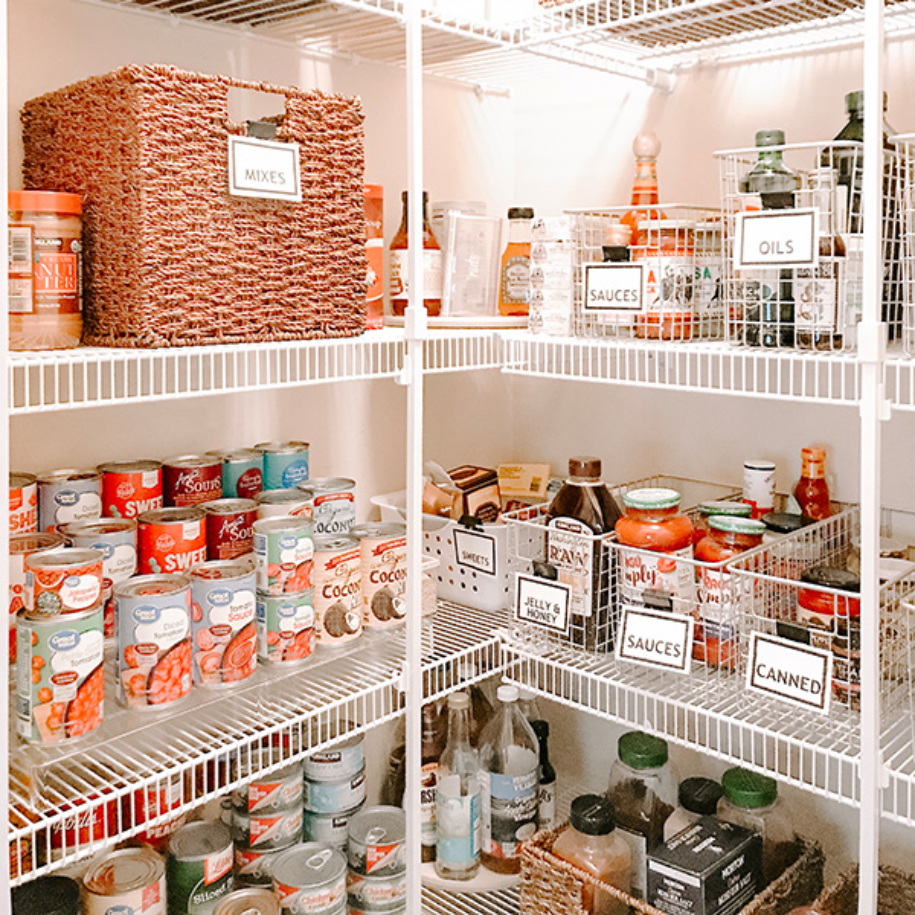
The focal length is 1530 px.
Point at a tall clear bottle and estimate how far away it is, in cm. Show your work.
Position in the image: (508, 784)
Edge pixels: (505, 873), (510, 685)
Apparent size = √((510 - 505)² + (873 - 685)²) = 188 px
Real size ≈ 22.8 cm
Distance from the camera = focal length · real size / apparent size = 1530 · 22.8 / 188 = 185.6 cm
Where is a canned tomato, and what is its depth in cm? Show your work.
Position in the image: (60, 676)
Edge pixels: (54, 741), (66, 613)
Apparent size = √((66 - 54)² + (741 - 613)²) = 129 px
Real size ≈ 11.4 cm
Distance from the camera = focal length · real size / apparent size = 1530 · 11.4 / 129 = 135.2 cm
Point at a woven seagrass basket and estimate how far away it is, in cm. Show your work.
Position in the image: (192, 212)
Edge pixels: (22, 118), (363, 288)
Apparent size = √((363 - 22)² + (288 - 118)²) = 381 px
Real size ≈ 36.6 cm
Distance from the camera = focal length · real size / apparent size = 1530 · 36.6 / 381 = 147.0 cm
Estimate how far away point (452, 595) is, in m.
1.95
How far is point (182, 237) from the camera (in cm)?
144.4
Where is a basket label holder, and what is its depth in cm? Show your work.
Position in the image: (790, 671)
Edge pixels: (749, 651), (830, 691)
Apparent size = √((830 - 749)² + (691 - 651)²) = 90 px
Real size ≈ 8.9 cm
Distance from the camera = focal length · real size / apparent size = 1530 · 8.9 / 90 = 151.3 cm
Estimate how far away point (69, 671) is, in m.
1.36
